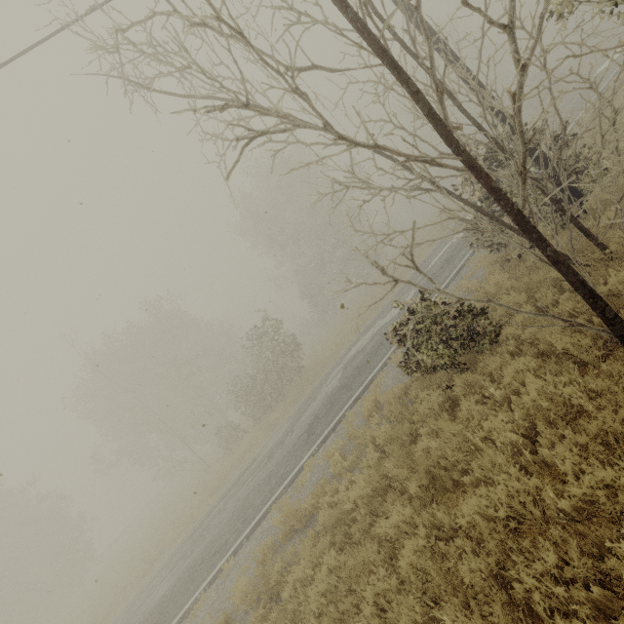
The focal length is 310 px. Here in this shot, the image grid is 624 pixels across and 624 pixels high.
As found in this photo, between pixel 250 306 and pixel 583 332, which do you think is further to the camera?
pixel 250 306

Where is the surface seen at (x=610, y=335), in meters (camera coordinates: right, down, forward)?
(4.05, 0.32, 4.23)

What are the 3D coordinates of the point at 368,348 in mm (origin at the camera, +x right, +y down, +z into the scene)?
(2565, 1673, 14273)

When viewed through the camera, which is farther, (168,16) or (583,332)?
(583,332)

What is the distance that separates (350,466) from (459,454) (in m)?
3.57

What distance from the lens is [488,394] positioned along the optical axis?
5.65m

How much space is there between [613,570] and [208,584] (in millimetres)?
10010

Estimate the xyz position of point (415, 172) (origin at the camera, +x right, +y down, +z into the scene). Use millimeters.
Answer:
(1963, -2645, 5898)

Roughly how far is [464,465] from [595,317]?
3107 millimetres

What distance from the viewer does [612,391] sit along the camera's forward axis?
3.70 m

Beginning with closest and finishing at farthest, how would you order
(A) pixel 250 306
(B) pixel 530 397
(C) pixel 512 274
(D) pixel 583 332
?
(B) pixel 530 397 → (D) pixel 583 332 → (C) pixel 512 274 → (A) pixel 250 306

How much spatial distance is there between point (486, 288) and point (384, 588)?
736 cm

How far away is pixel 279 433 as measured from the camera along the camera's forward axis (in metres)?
15.5

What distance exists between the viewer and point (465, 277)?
460 inches

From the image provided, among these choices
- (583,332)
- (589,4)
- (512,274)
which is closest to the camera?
(583,332)

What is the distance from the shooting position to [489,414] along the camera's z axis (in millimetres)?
5242

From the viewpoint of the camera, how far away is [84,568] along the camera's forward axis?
27.6 metres

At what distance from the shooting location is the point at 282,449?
41.9ft

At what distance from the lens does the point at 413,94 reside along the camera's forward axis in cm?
384

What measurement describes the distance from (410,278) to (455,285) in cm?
703

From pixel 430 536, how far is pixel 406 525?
0.41 m

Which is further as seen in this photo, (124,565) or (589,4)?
(124,565)

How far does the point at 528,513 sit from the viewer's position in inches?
145
